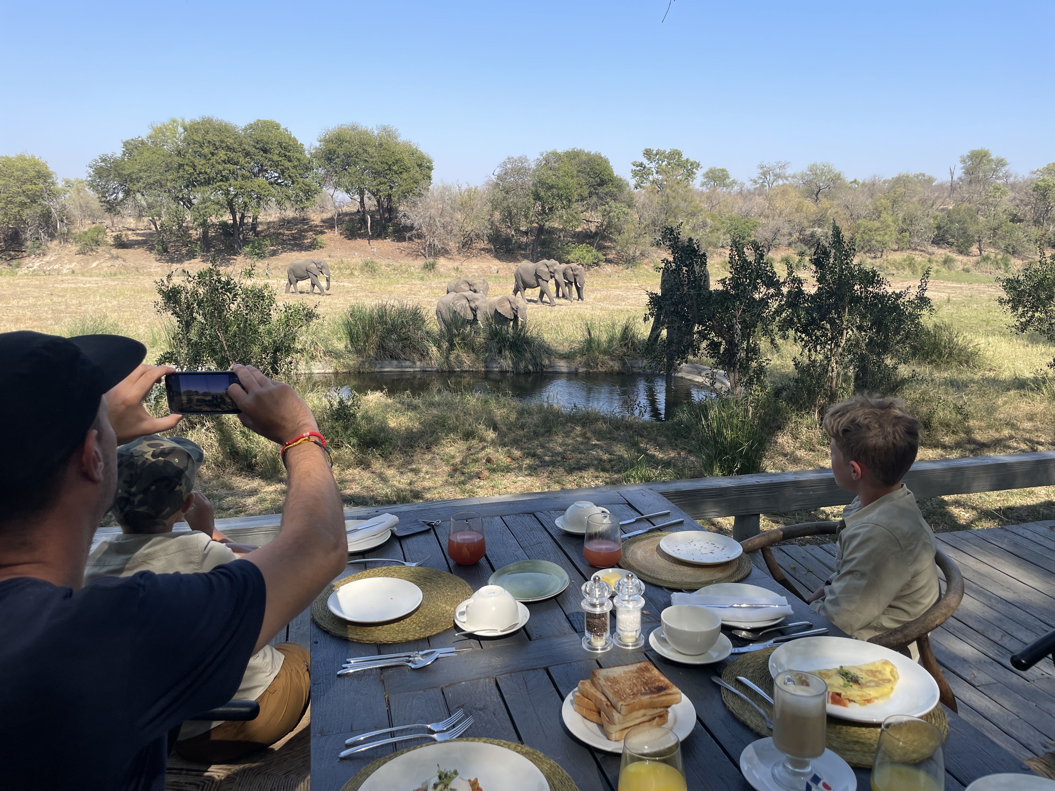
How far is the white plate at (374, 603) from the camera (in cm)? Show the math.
Endpoints: (327, 605), (422, 595)
Actual size ≈ 29.0 cm
Apparent size = √((422 − 327)² + (605 − 595)²) = 96 px
Focal length ≈ 700 px
Distance from the camera = focal length × actual size ÷ apparent size = 700 × 29.0 ÷ 96 = 211.5 cm
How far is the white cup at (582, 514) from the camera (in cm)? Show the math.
Endpoints: (565, 528), (594, 504)
Actual size ≈ 14.6 cm
Apparent size = √((594 − 565)² + (528 − 504)²) = 38 px
Distance from the camera = focal length × actual size ÷ apparent size = 700 × 14.6 ÷ 38 = 268.9 cm
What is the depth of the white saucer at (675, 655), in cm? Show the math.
Endpoints: (649, 643), (732, 650)
Actual size ≈ 21.6 cm
Apparent size = √((732 − 649)² + (650 − 643)²) = 83 px
Distance from the camera = focal length × actual size ÷ apparent size = 700 × 21.6 ÷ 83 = 182.2 cm
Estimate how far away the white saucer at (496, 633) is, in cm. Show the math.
Endpoints: (453, 618), (528, 620)
Actual size ≈ 21.2 cm
Apparent size = √((528 − 453)² + (620 − 618)²) = 75 px
Distance from the camera = focal length × actual size ÷ apparent size = 700 × 21.2 ÷ 75 = 197.9 cm
